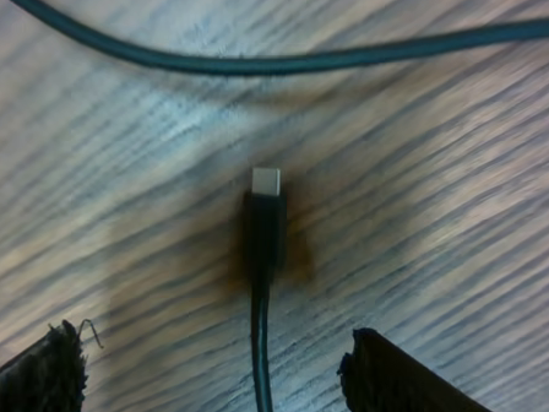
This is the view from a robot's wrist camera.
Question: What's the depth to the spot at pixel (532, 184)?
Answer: 0.123 m.

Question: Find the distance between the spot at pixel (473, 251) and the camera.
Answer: 0.124 m.

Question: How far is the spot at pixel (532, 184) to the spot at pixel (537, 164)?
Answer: 0.006 m.

